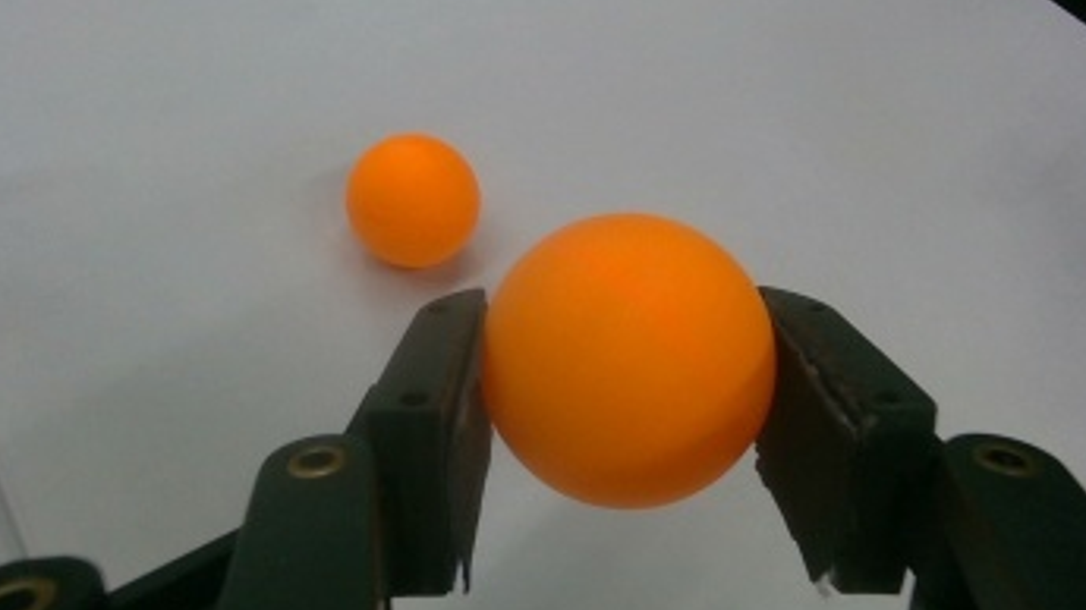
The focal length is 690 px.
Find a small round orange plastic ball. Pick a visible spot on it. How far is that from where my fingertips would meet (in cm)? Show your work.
Where the fingertips would meet: pixel (612, 347), depth ≈ 11.4 cm
Small round orange plastic ball: pixel (631, 344), depth ≈ 7.1 cm
Forward = object depth - fingertip depth = 7.1 - 11.4 = -4.3 cm
Right of the fingertips ≈ -0.2 cm
Down from the fingertips ≈ -0.3 cm
Straight-line distance = sqrt(forward^2 + right^2 + down^2) = sqrt((-4.3)^2 + (-0.2)^2 + (-0.3)^2) = 4.3 cm
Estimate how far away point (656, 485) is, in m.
0.080
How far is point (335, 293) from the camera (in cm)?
20.7
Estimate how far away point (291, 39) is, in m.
0.258
